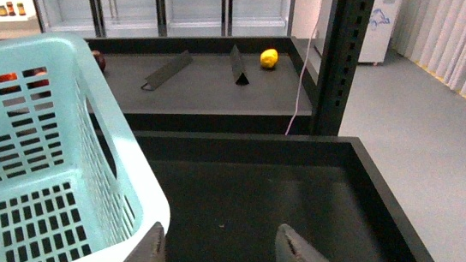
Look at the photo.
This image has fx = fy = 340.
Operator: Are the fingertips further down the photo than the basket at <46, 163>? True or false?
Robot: True.
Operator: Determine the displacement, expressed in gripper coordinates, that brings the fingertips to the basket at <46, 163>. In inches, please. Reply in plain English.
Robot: In the end effector's own frame, reaching the basket at <46, 163> takes a move of 8.0 in to the left, 6.4 in down and 12.3 in forward.
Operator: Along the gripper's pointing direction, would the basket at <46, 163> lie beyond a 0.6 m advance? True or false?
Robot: False.
